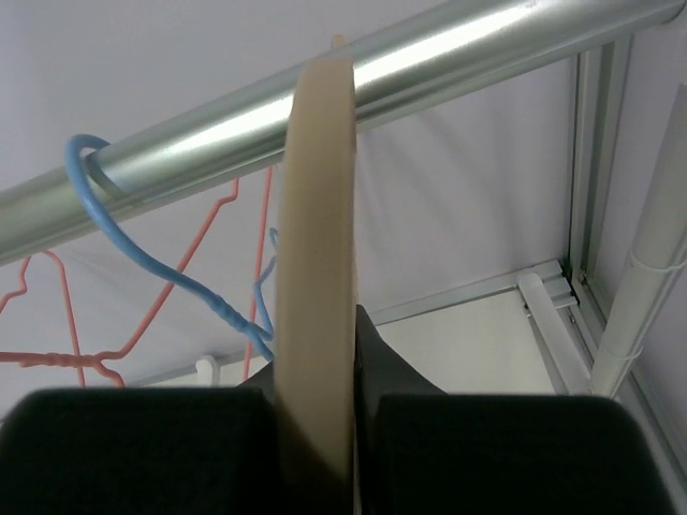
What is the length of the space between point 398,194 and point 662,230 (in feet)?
0.929

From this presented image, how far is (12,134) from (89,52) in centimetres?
10.5

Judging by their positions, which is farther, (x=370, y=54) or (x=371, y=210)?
(x=371, y=210)

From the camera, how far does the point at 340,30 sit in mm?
291

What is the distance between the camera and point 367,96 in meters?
0.094

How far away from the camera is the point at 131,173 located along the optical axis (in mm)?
106

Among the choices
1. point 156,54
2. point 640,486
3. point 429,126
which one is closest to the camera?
point 640,486

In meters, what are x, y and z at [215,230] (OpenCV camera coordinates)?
(-0.140, -0.032, 0.441)

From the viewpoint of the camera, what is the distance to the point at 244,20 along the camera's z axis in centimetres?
28.0

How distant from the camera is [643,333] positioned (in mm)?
236

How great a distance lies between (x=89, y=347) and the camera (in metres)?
0.622

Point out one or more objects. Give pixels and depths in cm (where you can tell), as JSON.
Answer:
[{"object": "blue wire hanger", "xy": [115, 232]}, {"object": "beige hanger", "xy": [317, 247]}, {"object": "metal rail", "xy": [451, 56], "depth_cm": 8.9}]

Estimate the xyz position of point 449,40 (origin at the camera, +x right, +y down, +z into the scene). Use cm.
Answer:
(2.1, -4.7, 8.8)

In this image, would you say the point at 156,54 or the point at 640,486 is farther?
the point at 156,54

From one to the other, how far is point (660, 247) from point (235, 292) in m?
0.469

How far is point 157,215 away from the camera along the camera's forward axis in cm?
41.2

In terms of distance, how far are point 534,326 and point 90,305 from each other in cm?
57.0

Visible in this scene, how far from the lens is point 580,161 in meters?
0.402
